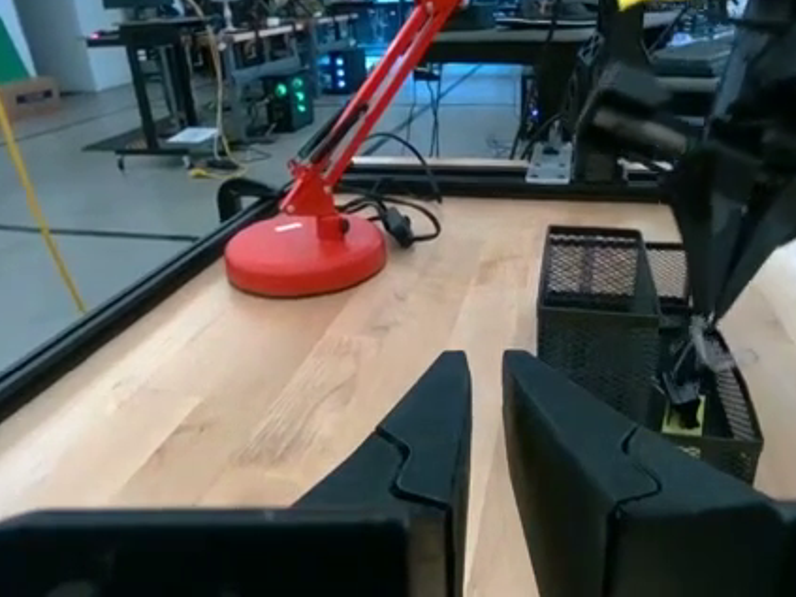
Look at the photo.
What's the remaining forward stroke to the binder clip at 687,387? Roughly is fine.

192 mm

Does the binder clip at 687,387 lie left or right of the jaws?

right

As the gripper's camera sees it, which way, up or down, to aim at the binder clip at 687,387?

down

